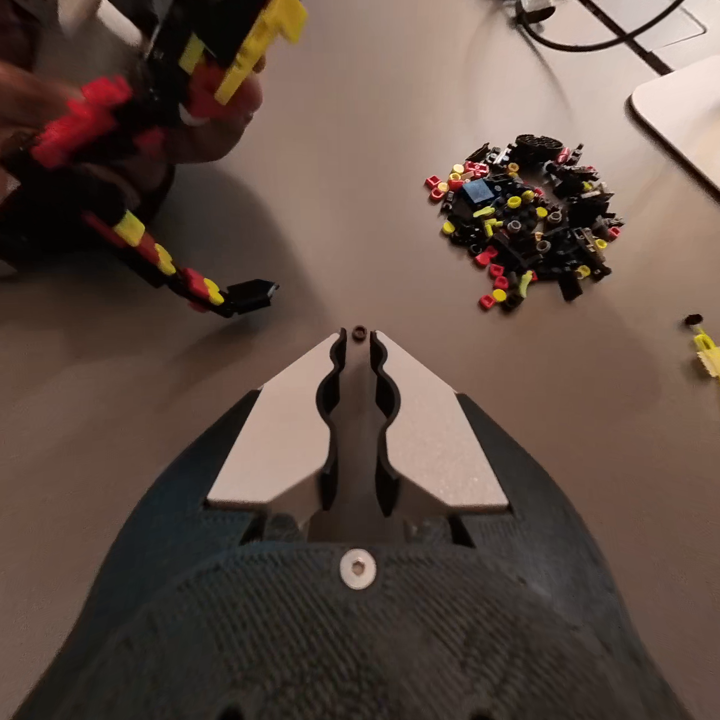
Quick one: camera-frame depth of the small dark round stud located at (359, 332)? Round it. Close to 17 centimetres.
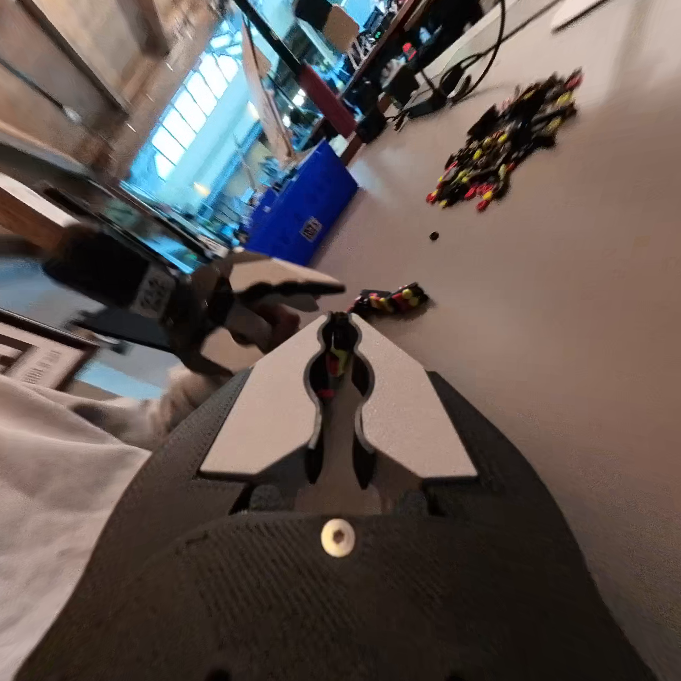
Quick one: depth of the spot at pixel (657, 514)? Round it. Close to 8 centimetres.
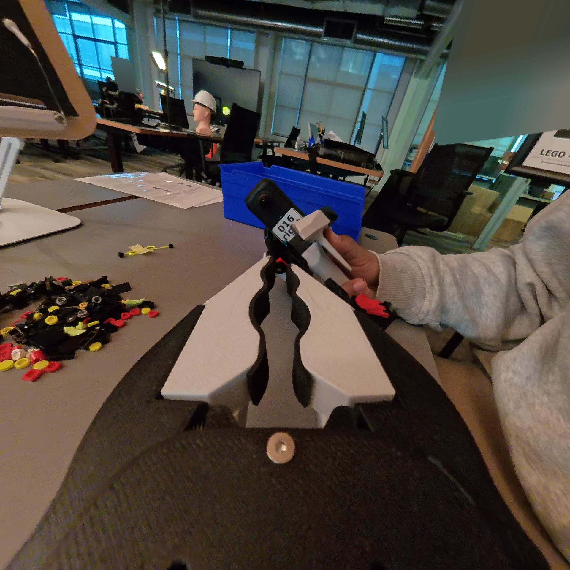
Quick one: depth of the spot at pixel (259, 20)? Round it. Close to 461 centimetres.
